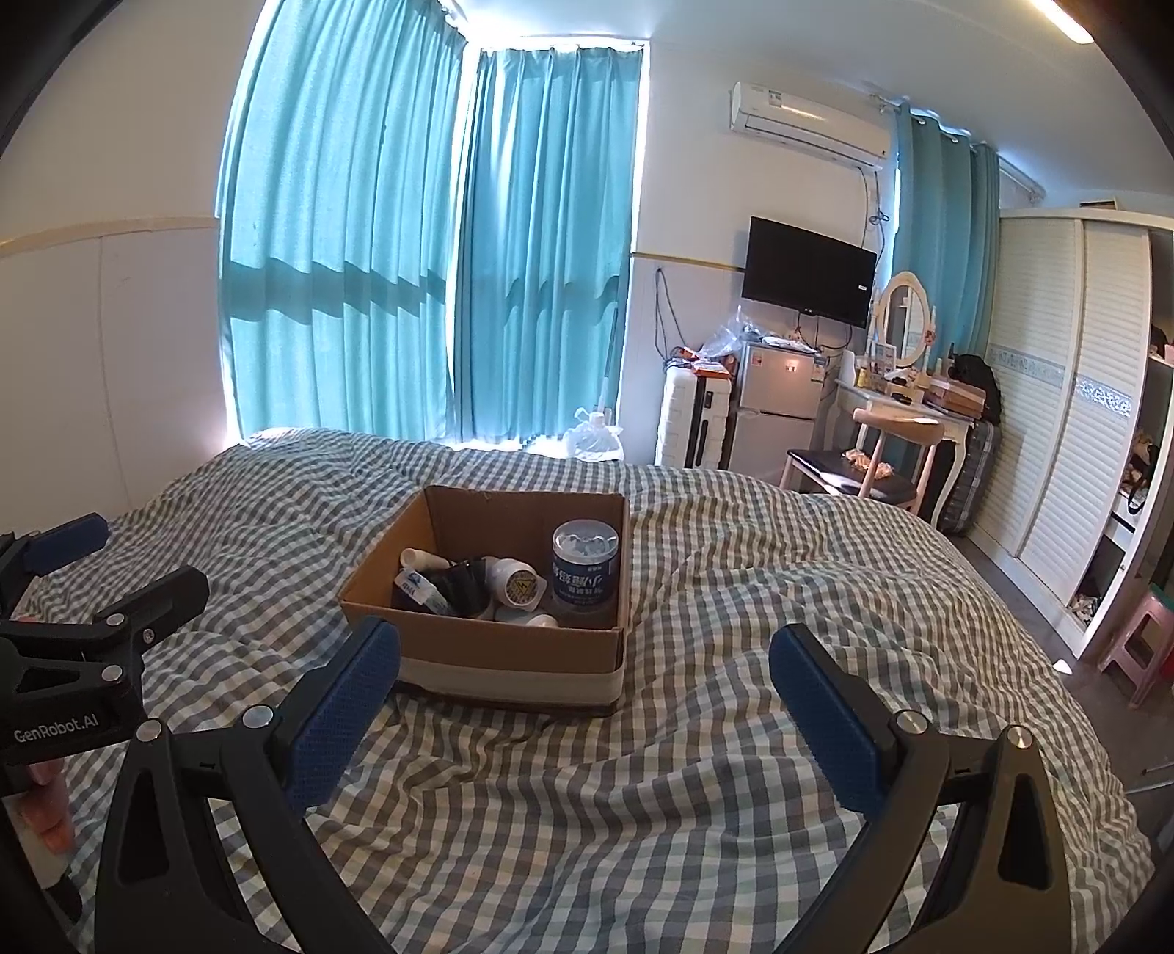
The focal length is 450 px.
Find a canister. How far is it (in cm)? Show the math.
Pixel: (584, 566)
Opposite edges: (585, 519), (585, 610)
Size in pixels = 610 - 519 = 91 px
Real size ≈ 8.5 cm
Distance = focal length × real size / size in pixels = 450 × 8.5 / 91 = 42.0 cm
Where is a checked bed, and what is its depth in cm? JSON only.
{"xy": [734, 808], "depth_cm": 19.7}
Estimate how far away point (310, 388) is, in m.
1.176
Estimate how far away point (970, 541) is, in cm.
191.5
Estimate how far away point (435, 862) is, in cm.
19.7
